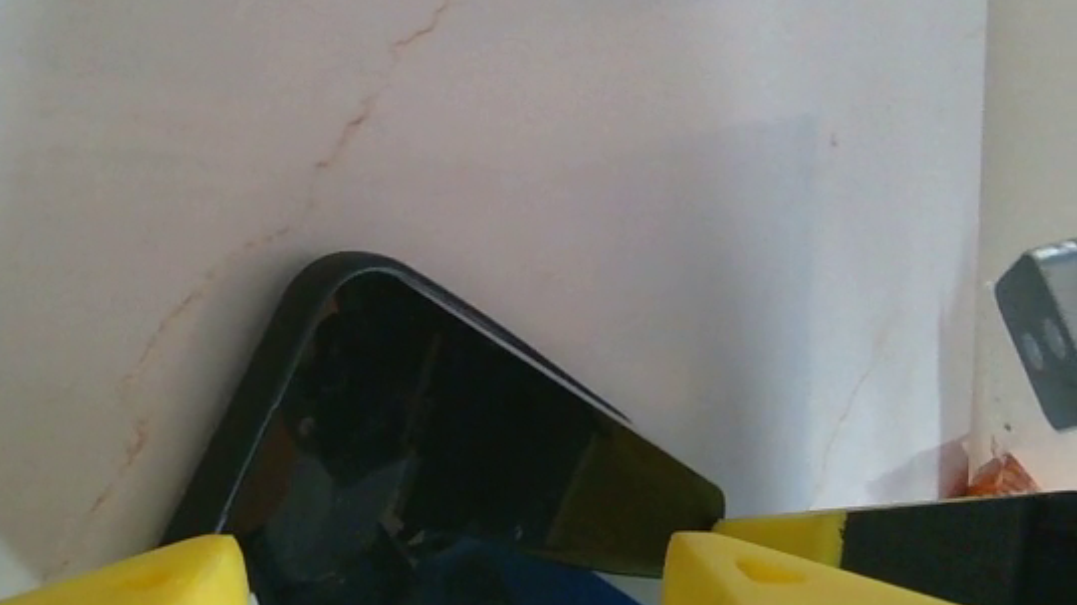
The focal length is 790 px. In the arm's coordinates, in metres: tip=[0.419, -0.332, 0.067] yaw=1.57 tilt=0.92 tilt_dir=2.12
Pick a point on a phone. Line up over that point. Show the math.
Phone: at (424, 491)
Where the gripper would land: (280, 514)
Error right in the picture ≈ 0.023 m
Error up in the picture ≈ 0.000 m
Picture right, in the arm's axes = (cos(yaw), sin(yaw)) = (cos(1.57), sin(1.57)) = (0.001, 1.000)
Picture up, in the arm's axes = (-sin(yaw), cos(yaw)) = (-1.000, 0.001)
Move = error right × picture right + error up × picture up = 0.023 × (0.001, 1.000) + 0.000 × (-1.000, 0.001) = (0.000, 0.023) m
New position = tip + move = (0.419, -0.332) + (0.000, 0.023) = (0.419, -0.309) m
Distance to move = √(0.000² + 0.023²) = 0.023 m
Lined up to begin with (within 0.02 m)? 0.023 ≥ 0.02, so no
